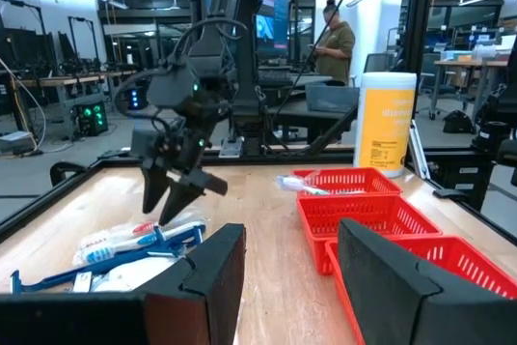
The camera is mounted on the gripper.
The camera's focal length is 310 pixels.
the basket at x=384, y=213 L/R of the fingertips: Right
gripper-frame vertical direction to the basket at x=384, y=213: Down
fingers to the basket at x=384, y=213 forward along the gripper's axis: 315mm
